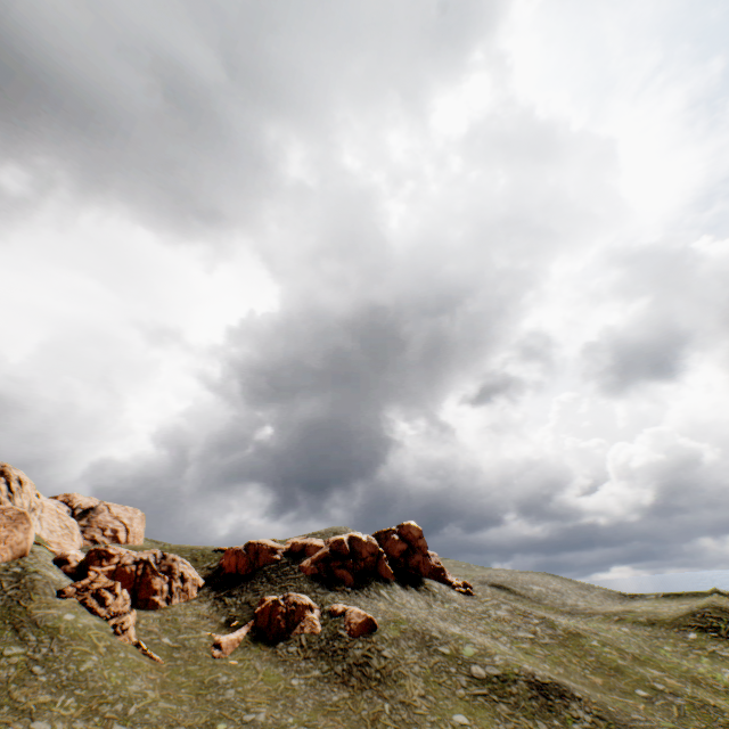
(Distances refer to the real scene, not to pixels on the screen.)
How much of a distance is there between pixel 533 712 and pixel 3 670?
35.9 metres

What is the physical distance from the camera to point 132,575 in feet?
127

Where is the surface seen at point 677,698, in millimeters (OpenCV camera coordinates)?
(26445, 28275, 30828)

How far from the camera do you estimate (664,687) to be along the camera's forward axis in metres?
32.4

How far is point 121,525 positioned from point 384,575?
52.3m

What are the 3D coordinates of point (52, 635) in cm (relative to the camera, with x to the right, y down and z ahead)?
(-2250, 1954, 2633)

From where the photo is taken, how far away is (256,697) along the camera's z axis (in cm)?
2641

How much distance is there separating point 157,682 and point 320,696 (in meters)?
11.7

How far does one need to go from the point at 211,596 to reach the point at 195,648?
10700 millimetres

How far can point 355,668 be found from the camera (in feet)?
98.2

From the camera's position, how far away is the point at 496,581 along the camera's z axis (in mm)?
71875

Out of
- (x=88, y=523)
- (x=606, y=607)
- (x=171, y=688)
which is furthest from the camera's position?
(x=88, y=523)

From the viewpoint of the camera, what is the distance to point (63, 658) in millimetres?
24766

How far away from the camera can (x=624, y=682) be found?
107 feet

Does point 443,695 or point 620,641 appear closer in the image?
point 443,695

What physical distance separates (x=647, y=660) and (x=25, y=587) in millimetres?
59191

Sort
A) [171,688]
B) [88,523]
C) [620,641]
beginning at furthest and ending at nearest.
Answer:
1. [88,523]
2. [620,641]
3. [171,688]

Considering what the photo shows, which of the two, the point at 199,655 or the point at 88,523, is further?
the point at 88,523

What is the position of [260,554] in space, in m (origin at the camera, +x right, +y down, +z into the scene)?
(-13.71, 24.94, 47.94)

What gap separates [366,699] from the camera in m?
26.9

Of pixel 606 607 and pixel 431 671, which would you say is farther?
pixel 606 607

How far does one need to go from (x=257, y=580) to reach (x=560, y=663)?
109ft

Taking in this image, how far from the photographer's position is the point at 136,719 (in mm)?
22281
